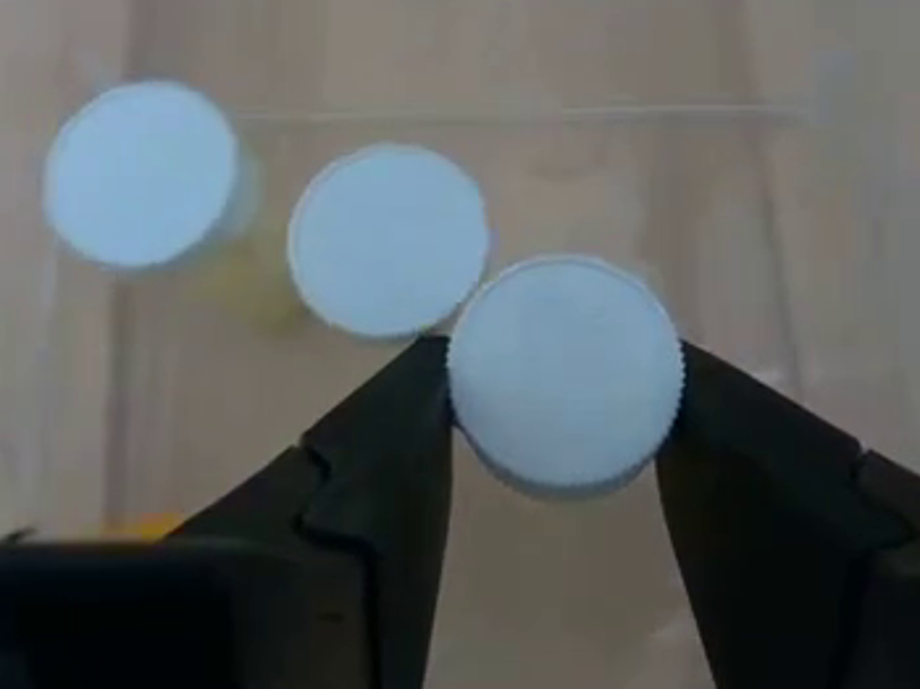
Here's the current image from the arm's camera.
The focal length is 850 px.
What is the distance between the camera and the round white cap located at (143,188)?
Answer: Somewhere near 113 millimetres.
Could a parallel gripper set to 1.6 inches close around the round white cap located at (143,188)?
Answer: yes
